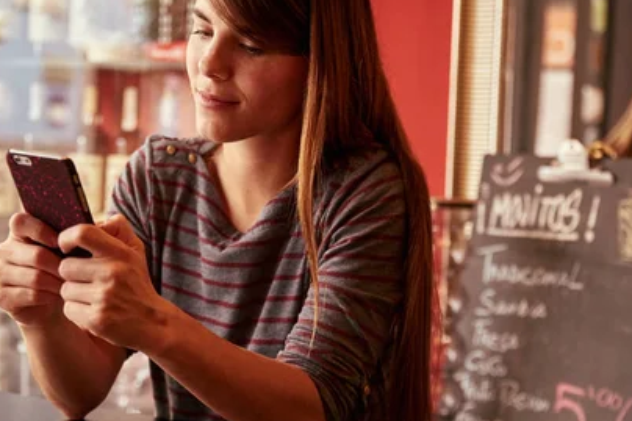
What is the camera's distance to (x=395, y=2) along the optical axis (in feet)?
9.73

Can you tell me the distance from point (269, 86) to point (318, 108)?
67 millimetres

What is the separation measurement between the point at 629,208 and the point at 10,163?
1.59 m

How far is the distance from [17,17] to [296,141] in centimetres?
188

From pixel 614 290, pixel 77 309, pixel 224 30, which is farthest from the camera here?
pixel 614 290

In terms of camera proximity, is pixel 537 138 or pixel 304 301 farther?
pixel 537 138

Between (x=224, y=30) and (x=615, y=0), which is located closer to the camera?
(x=224, y=30)

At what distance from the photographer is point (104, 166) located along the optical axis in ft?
10.5

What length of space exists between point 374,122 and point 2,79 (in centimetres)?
193

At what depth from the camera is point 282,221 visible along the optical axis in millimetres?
1437

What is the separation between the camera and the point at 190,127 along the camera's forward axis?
3.26 metres

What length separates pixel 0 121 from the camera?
315cm

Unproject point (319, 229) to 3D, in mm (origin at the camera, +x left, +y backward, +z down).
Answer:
(-5, -1397, 23)

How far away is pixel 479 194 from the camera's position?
258 centimetres

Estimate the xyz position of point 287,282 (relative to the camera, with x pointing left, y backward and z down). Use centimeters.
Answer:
(4, -142, 9)

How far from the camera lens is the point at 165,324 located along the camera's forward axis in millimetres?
1121

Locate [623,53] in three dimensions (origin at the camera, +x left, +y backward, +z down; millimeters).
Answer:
(-708, -2620, -361)

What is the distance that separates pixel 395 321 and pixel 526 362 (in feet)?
3.74

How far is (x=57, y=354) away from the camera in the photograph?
1.31 metres

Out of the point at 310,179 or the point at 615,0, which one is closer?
the point at 310,179

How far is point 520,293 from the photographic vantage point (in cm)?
247

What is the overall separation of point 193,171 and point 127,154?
67.8 inches

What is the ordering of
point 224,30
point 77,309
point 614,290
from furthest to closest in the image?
point 614,290
point 224,30
point 77,309
